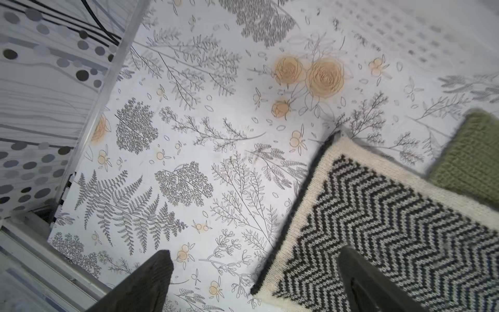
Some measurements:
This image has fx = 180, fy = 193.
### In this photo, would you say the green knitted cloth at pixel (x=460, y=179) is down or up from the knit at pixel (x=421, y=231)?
up

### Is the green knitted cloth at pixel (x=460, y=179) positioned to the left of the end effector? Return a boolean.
False

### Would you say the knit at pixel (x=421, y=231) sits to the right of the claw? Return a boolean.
True

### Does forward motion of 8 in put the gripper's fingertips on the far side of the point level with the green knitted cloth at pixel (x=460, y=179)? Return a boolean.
True

